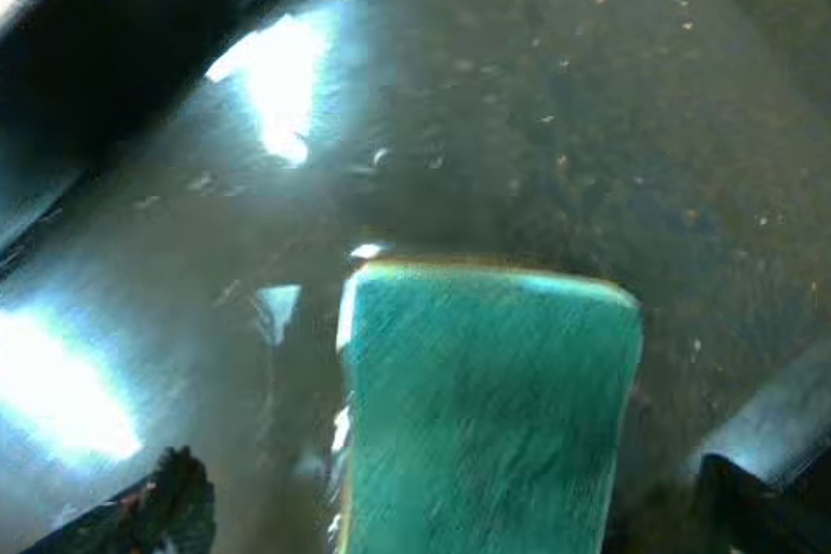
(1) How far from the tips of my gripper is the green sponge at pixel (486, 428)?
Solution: 1.5 centimetres
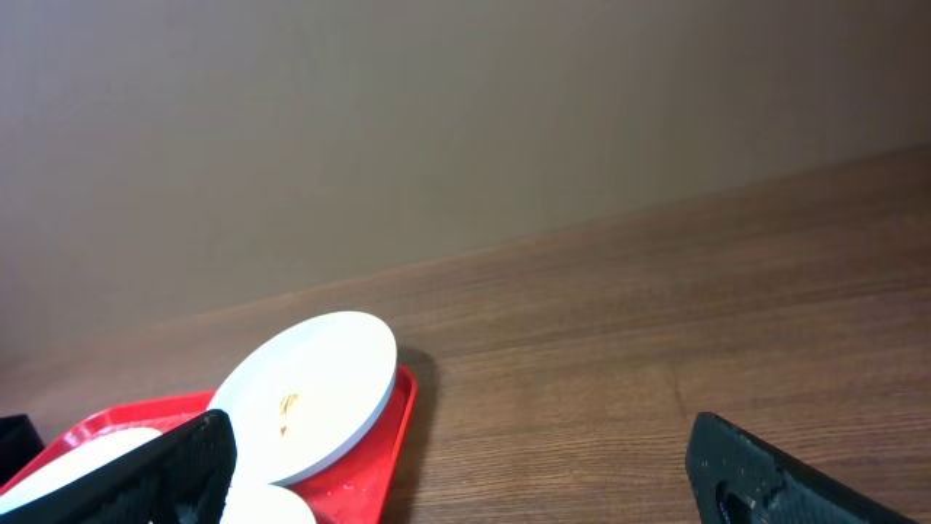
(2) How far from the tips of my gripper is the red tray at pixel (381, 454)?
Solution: 28.4 centimetres
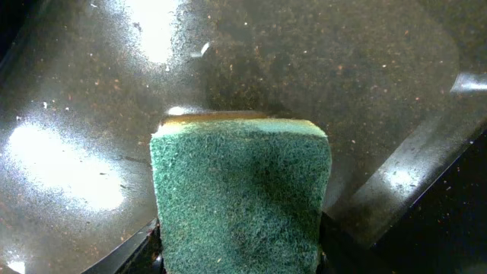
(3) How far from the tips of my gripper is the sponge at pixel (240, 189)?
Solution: 2.7 centimetres
